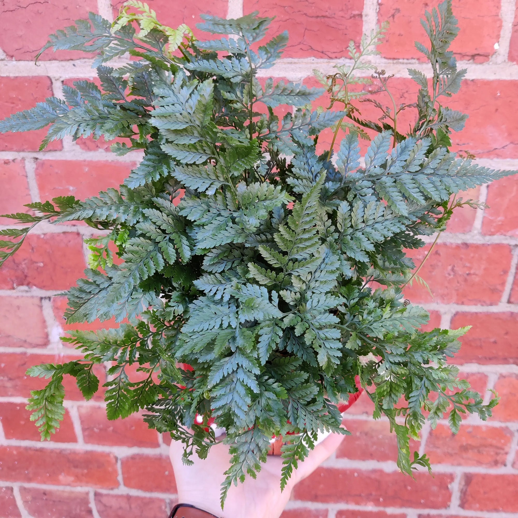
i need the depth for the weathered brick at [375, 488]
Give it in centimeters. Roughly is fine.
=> The depth is 76 cm.
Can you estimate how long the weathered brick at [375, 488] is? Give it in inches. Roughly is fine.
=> It's about 8 in long.
